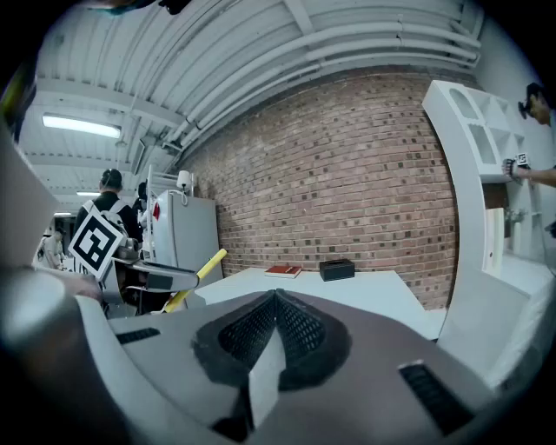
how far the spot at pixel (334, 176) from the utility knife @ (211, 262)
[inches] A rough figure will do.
My estimate is 37 inches.
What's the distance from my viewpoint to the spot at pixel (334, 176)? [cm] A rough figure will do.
Estimated at 87 centimetres.
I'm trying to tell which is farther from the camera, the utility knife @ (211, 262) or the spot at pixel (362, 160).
The spot at pixel (362, 160), it's more distant.
